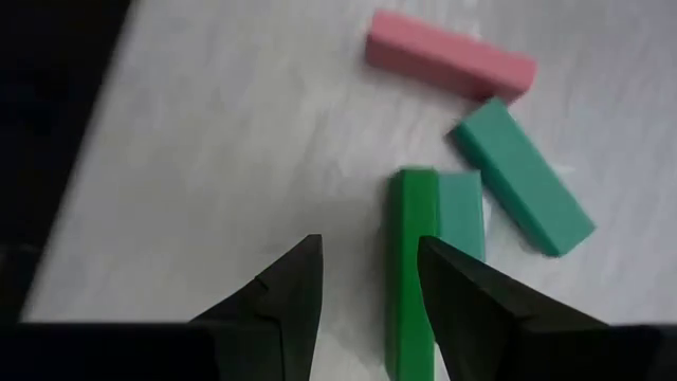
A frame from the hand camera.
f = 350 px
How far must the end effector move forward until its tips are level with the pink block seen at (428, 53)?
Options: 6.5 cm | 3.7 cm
6.5 cm
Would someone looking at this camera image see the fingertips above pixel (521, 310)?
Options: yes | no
yes
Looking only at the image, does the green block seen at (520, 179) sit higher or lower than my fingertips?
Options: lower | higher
higher
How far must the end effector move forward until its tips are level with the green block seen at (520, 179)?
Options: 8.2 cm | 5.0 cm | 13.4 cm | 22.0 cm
5.0 cm
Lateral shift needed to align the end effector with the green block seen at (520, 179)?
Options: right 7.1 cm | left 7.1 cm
right 7.1 cm
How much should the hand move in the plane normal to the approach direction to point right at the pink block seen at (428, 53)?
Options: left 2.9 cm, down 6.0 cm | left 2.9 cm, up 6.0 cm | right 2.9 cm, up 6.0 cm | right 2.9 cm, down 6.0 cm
right 2.9 cm, up 6.0 cm
